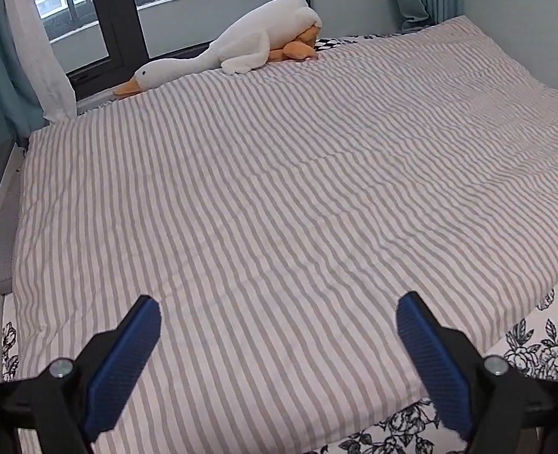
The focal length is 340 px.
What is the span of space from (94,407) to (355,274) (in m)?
0.531

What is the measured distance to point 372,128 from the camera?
2.760 ft

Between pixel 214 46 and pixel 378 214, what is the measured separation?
0.872m

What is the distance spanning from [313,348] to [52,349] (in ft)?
1.436

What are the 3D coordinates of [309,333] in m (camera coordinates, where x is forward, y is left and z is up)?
(0.489, -0.046, -0.160)

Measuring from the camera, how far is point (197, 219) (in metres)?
0.670

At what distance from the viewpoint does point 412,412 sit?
1.423 feet

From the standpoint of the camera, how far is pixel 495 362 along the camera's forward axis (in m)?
0.073

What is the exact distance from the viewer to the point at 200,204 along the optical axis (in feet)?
2.291

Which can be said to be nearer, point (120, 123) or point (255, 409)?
point (255, 409)

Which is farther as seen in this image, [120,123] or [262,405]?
[120,123]

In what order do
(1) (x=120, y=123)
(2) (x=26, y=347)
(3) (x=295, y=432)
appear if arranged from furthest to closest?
(1) (x=120, y=123) → (2) (x=26, y=347) → (3) (x=295, y=432)

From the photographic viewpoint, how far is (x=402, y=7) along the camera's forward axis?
1.258m

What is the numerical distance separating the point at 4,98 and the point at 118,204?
0.647 meters

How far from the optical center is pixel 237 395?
0.425 meters

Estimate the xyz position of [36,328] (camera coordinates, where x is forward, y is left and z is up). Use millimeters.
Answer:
(491, 455, -199)

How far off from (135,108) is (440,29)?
4.133 feet

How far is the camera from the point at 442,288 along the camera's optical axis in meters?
0.509

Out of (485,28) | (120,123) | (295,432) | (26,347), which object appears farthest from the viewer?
(485,28)

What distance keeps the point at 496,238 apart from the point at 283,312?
17.19 inches

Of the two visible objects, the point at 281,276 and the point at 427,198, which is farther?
the point at 427,198

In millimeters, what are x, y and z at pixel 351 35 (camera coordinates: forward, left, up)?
(1396, -350, 908)

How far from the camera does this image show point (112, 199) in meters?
0.713
